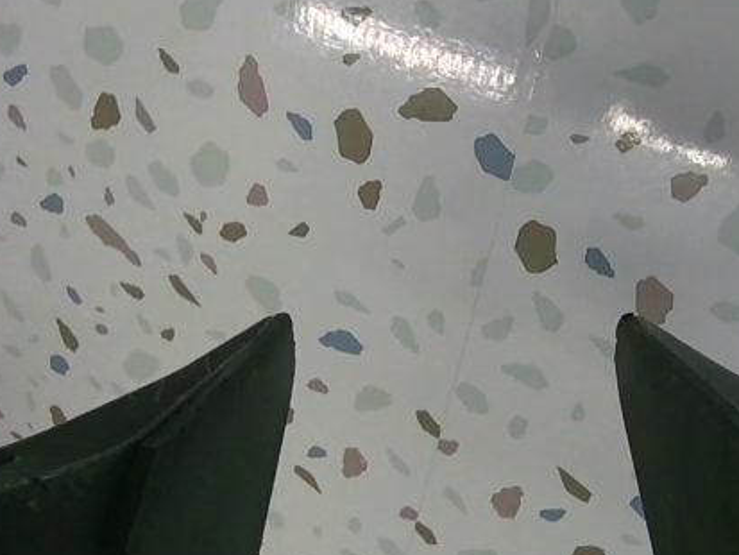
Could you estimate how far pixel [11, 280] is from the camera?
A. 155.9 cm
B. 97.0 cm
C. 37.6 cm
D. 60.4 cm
C

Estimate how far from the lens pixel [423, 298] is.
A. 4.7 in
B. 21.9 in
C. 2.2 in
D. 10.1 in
D

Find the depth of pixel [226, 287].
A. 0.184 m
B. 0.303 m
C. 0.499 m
B

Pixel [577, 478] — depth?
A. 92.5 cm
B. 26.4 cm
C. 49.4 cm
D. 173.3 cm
B

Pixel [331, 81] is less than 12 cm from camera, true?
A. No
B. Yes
A

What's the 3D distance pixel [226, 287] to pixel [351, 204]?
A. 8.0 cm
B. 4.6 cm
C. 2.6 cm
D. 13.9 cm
A

